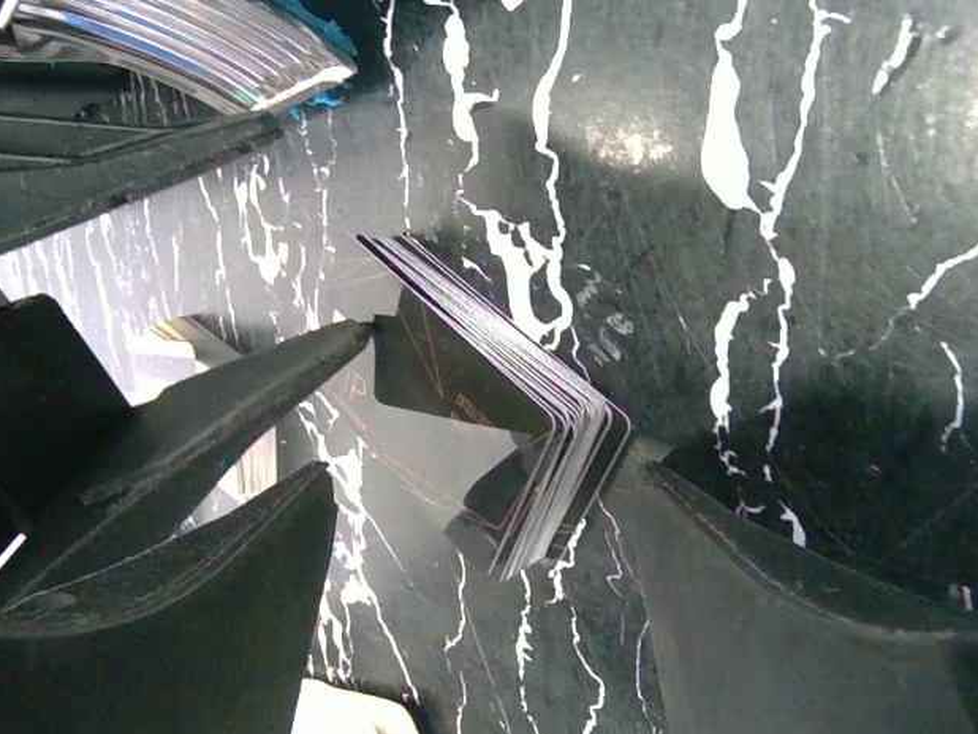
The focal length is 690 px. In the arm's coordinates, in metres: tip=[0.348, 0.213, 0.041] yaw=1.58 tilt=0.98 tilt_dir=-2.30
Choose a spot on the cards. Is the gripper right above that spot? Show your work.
Cards: pixel (483, 372)
Where the gripper would land: (517, 461)
Error right in the image ≈ -0.010 m
Error up in the image ≈ 0.019 m
Image right, in the arm's axes = (cos(yaw), sin(yaw)) = (cos(1.58), sin(1.58)) = (-0.009, 1.000)
Image up, in the arm's axes = (-sin(yaw), cos(yaw)) = (-1.000, -0.009)
Move = error right * image right + error up * image up = -0.010 * (-0.009, 1.000) + 0.019 * (-1.000, -0.009) = (-0.019, -0.010) m
New position = tip + move = (0.348, 0.213) + (-0.019, -0.010) = (0.329, 0.203) m
Length of the move = sqrt((-0.019)^2 + (-0.010)^2) = 0.021 m
Lined up (within 0.02 m)? 0.021 >= 0.02, so no
